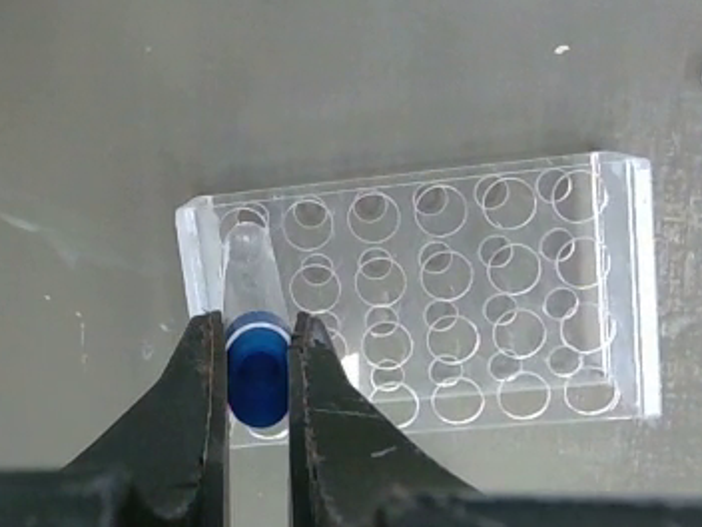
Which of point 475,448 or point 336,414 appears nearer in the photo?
point 336,414

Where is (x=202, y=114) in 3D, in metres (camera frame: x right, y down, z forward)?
(-0.049, -0.049, 0.250)

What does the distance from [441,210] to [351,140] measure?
37 millimetres

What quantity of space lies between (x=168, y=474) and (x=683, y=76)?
8.84 inches

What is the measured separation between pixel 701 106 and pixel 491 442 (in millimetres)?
126

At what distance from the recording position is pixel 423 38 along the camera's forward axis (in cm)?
24.6

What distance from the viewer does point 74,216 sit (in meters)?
0.256

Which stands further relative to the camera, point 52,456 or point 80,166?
point 52,456

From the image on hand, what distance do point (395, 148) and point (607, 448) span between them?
0.123 meters

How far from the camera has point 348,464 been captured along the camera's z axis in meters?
0.080

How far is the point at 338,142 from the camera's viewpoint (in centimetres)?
25.2

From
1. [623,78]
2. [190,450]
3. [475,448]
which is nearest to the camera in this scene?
[190,450]

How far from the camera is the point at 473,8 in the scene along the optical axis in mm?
244

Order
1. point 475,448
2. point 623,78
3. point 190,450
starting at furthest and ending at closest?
point 475,448 > point 623,78 > point 190,450

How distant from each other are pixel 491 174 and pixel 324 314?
0.231 feet

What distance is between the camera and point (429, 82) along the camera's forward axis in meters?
0.249

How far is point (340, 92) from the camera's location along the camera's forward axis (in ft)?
0.816

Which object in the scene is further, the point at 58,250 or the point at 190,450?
the point at 58,250

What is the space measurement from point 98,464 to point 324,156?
183mm

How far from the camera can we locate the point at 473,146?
0.829 feet

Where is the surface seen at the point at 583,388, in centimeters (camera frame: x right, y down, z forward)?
(7.6, 4.1, 26.9)

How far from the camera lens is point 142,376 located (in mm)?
268

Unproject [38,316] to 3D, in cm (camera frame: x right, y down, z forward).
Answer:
(-10.9, 1.9, 26.3)
